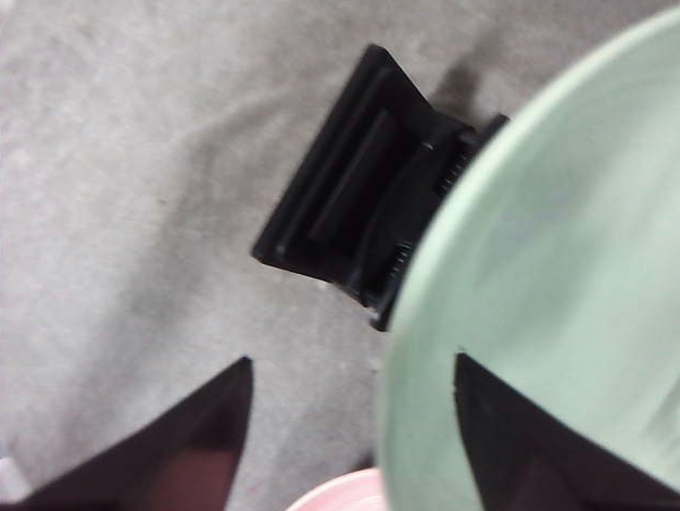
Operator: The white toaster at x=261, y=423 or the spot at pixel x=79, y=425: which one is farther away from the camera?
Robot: I don't see any white toaster in this image.
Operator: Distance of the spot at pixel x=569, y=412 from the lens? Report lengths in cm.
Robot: I'd say 17.8 centimeters.
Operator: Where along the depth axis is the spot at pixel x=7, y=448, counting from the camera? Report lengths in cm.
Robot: The spot at pixel x=7, y=448 sits about 41.8 centimeters away.
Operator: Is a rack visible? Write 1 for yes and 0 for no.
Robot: 1
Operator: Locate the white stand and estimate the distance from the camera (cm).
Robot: This photo doesn't show any white stand.
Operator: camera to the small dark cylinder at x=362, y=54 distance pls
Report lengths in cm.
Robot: I can't see the small dark cylinder here.
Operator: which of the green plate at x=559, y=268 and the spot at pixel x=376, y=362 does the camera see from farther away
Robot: The spot at pixel x=376, y=362 is further away.
